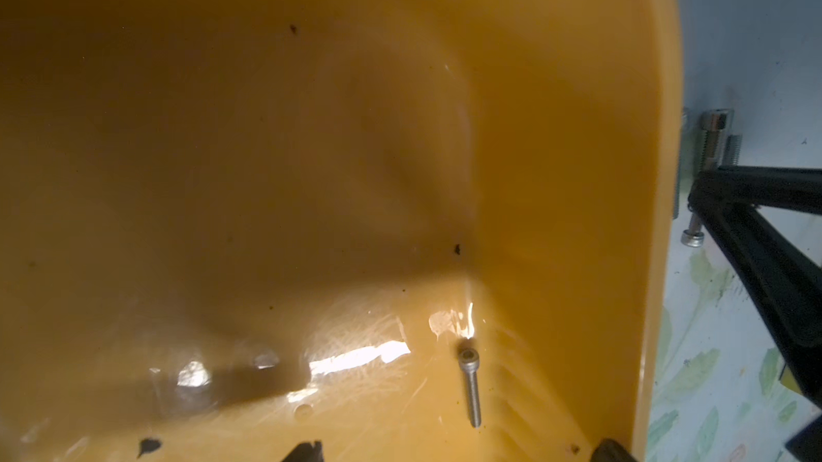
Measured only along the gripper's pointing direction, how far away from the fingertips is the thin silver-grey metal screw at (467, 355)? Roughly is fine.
about 5 centimeters
